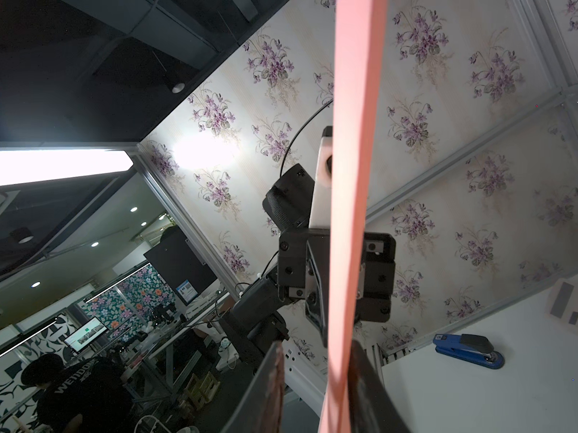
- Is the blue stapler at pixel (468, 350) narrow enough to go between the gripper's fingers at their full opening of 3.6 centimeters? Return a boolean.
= false
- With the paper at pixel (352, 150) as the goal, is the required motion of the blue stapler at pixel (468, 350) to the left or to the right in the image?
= left
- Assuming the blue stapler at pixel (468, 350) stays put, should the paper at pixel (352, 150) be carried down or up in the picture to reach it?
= down
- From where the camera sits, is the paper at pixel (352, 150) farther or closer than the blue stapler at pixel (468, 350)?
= closer
